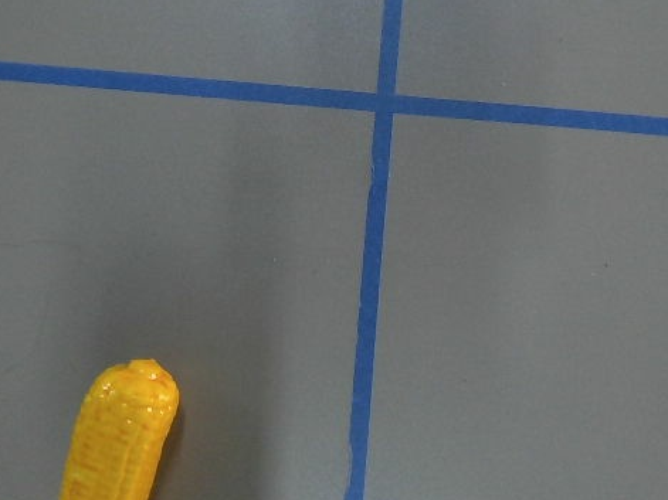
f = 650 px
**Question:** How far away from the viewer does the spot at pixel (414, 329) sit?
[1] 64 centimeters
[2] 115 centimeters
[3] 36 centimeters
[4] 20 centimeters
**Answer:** 3

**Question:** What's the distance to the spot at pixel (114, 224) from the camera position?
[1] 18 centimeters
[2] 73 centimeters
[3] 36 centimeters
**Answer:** 3

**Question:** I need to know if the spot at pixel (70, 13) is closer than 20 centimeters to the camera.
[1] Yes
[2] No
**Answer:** 2

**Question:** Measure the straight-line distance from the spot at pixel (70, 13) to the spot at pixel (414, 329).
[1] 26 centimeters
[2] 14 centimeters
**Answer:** 1

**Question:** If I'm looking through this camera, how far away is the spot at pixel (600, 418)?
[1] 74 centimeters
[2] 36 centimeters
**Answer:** 2

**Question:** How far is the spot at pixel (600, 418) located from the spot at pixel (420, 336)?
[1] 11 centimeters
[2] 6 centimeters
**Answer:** 1

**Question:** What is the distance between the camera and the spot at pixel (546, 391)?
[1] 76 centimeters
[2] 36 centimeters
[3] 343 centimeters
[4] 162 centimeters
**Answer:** 2

